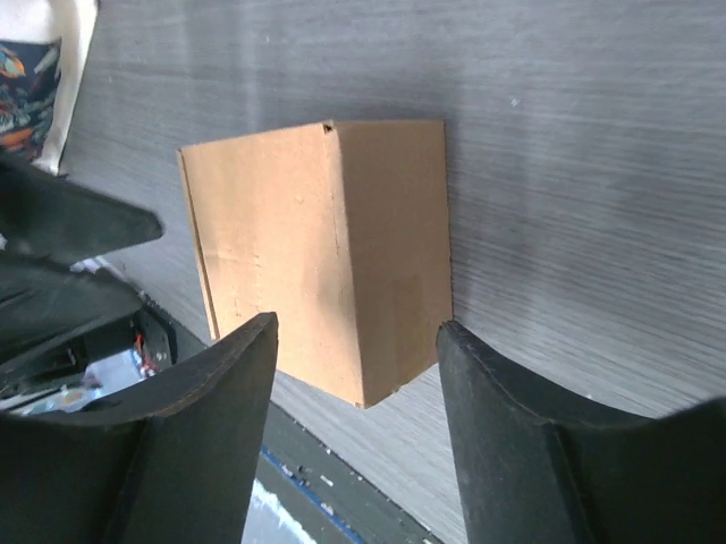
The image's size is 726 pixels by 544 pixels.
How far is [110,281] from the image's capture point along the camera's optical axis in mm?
186

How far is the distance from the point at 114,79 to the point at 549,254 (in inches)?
15.69

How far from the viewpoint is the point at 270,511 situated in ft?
1.311

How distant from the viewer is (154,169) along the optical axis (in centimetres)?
37.7

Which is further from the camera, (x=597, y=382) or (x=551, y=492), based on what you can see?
(x=597, y=382)

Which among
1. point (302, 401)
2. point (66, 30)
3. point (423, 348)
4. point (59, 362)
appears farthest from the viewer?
point (59, 362)

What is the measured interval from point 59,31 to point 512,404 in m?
0.480

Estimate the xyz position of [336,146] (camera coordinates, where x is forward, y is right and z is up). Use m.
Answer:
(0.140, -0.009, 0.039)

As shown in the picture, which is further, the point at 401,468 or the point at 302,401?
the point at 302,401

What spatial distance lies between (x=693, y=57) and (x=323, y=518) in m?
0.345

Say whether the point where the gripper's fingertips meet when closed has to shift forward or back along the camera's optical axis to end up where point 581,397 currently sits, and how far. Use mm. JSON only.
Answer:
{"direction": "back", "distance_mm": 68}

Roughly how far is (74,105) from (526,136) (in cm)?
50.7

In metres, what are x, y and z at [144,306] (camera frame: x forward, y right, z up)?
(0.482, -0.240, -0.038)

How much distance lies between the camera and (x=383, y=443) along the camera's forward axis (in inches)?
10.28

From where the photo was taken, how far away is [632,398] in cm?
15.5

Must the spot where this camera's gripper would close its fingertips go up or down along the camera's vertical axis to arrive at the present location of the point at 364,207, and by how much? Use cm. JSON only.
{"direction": "up", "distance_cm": 4.0}

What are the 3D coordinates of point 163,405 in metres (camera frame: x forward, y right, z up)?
(0.073, -0.033, -0.022)

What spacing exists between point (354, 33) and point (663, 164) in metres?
0.135

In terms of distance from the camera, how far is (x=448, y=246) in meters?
0.189

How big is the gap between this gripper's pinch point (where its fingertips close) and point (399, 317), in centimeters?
2.7

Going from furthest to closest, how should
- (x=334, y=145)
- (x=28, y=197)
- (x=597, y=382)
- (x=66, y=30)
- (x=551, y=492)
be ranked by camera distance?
(x=66, y=30), (x=28, y=197), (x=597, y=382), (x=334, y=145), (x=551, y=492)

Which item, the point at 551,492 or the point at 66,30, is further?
the point at 66,30

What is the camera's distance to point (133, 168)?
1.343 feet

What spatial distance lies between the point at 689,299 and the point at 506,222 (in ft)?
0.209

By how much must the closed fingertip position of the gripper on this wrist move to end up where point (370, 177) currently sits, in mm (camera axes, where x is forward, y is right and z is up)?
(2, 5, 50)

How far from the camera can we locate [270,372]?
0.450 feet

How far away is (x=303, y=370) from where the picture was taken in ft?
0.605
